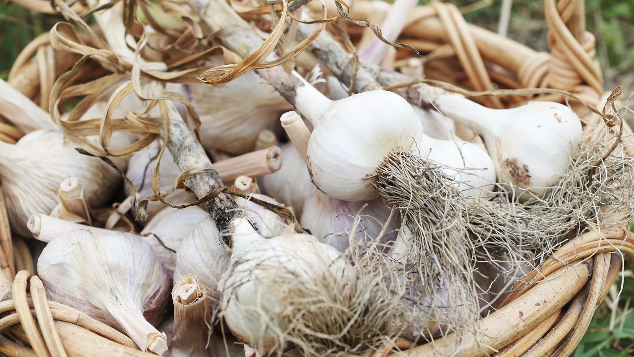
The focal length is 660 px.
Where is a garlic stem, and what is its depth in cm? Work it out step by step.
Location: (58, 227)
Endpoints: (26, 225), (113, 232)
Apparent size = sqrt((113 - 26)**2 + (232 - 225)**2) = 87 px
Actual size ~ 4.0 cm
Distance from the camera = focal length * actual size / apparent size = 660 * 4.0 / 87 = 30.3 cm
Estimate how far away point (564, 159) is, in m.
0.296
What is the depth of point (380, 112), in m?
0.266
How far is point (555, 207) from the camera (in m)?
0.294
